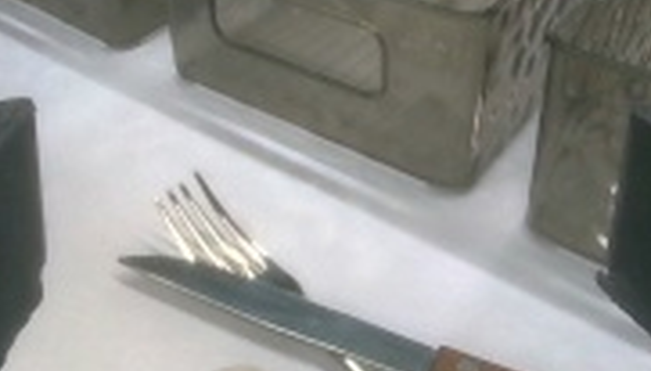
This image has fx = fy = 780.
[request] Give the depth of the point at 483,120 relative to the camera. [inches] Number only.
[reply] 11.0
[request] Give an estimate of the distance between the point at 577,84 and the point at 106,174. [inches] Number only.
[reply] 7.1
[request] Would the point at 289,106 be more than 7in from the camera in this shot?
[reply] Yes.
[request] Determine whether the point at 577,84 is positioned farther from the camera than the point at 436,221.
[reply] No.
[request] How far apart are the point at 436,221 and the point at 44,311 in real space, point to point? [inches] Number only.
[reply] 5.4
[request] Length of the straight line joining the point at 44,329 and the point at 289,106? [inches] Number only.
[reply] 5.1
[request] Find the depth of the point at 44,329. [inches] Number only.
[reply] 9.8
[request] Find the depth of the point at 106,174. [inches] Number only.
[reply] 12.1
